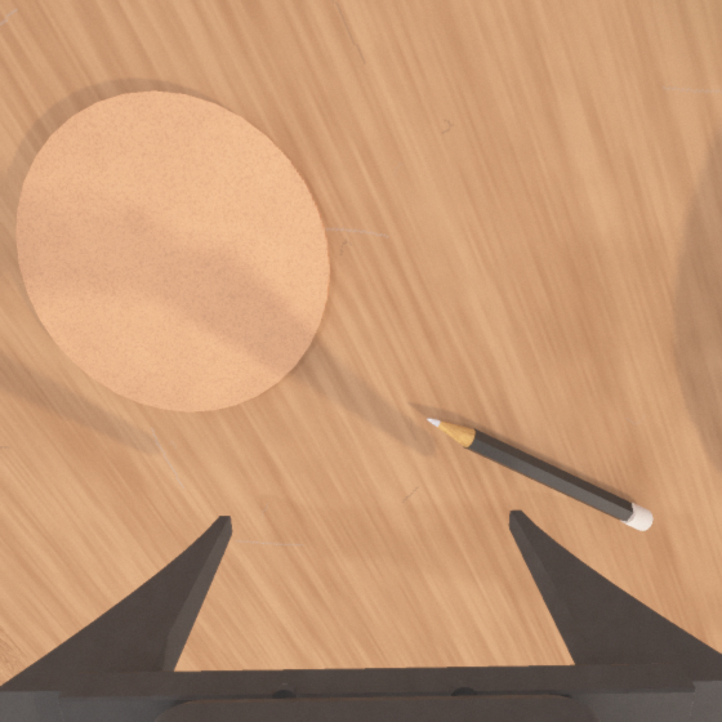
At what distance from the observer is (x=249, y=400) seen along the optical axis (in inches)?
6.42

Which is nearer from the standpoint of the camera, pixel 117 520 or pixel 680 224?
pixel 680 224

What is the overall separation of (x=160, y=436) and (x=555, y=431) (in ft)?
0.478

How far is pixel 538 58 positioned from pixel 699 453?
146mm

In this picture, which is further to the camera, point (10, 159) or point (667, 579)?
point (667, 579)

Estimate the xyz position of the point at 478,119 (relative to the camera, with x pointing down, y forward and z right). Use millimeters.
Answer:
(-73, 135, 35)

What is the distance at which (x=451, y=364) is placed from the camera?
157mm

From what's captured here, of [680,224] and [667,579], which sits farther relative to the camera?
[667,579]

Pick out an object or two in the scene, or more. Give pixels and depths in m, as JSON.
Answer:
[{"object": "coaster", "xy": [172, 252], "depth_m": 0.144}, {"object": "pencil", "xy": [548, 475], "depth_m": 0.160}]

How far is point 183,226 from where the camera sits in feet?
0.466

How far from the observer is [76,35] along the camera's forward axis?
13.1cm

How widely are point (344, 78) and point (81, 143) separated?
3.21 inches

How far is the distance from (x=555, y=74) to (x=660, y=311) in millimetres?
82

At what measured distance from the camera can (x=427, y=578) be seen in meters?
0.184

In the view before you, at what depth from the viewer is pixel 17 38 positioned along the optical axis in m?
0.131

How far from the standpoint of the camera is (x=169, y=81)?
13.4 cm

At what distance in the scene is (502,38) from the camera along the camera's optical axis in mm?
129

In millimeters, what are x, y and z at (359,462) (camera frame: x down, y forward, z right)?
(38, 169, -1)
